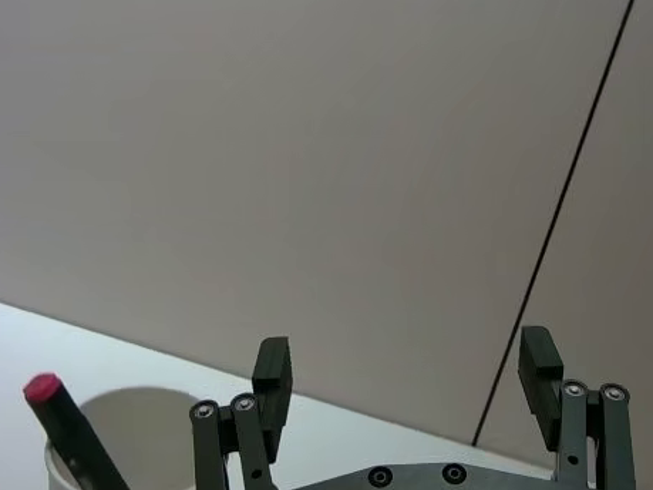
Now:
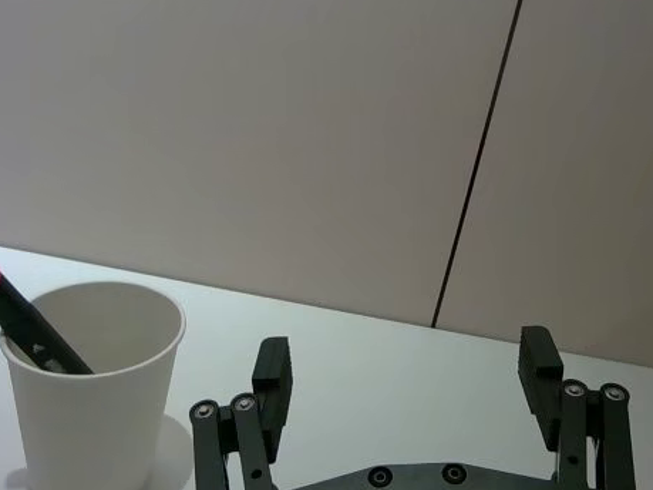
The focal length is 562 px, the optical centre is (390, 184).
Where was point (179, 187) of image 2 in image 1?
[229, 275]
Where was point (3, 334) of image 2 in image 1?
[50, 446]
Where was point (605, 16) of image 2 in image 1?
out of view
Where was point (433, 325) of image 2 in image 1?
[473, 443]
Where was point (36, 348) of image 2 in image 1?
[73, 462]
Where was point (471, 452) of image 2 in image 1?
out of view
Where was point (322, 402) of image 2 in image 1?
out of view
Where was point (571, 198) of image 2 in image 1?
[631, 323]
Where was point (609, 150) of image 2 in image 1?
out of view
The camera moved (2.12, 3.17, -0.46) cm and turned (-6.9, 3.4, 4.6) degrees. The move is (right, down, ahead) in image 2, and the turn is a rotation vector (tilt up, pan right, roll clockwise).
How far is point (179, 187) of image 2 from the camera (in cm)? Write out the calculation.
In image 1: (229, 275)
Lens distortion: small
With the camera's turn undone = (229, 275) rotated by (6.9, -3.4, -4.6) degrees = (200, 222)
Parallax in y = 222 - 187 = 35 px
Pixels from centre = 222 - 184 = 38 px
Depth = (focal length * move down - pixels from centre * move ahead) / parallax = (562 * 3.17 - 38 * (-0.46)) / 35 = (1781.54 - (-17.48)) / 35 = 1799.02 / 35 = 51.4 cm
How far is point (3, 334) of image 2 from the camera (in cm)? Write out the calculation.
In image 1: (50, 446)
Lens distortion: small
With the camera's turn undone = (50, 446) rotated by (6.9, -3.4, -4.6) degrees = (41, 402)
Parallax in y = 402 - 334 = 68 px
Pixels from centre = 402 - 184 = 218 px
Depth = (focal length * move down - pixels from centre * move ahead) / parallax = (562 * 3.17 - 218 * (-0.46)) / 68 = (1781.54 - (-100.28)) / 68 = 1881.82 / 68 = 27.7 cm
